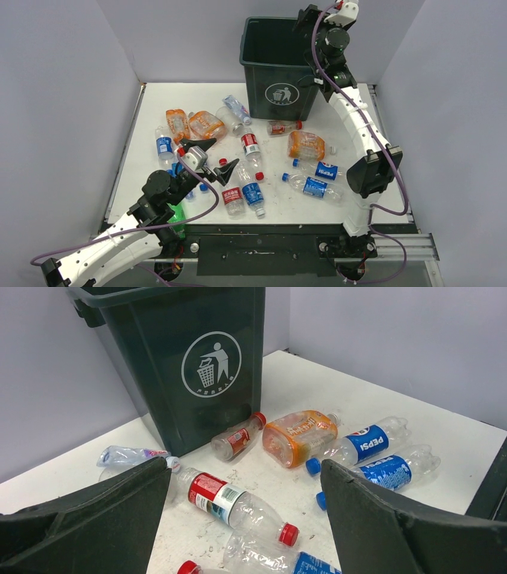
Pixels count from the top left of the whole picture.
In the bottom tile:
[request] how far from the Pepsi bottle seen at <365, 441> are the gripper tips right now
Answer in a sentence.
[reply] The Pepsi bottle seen at <365, 441> sits 42.3 centimeters from the gripper's fingertips.
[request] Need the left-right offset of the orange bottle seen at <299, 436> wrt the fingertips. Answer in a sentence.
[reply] Laterally, the orange bottle seen at <299, 436> lies away from the gripper tips by 10.1 centimeters to the right.
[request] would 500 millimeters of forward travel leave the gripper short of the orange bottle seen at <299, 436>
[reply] No.
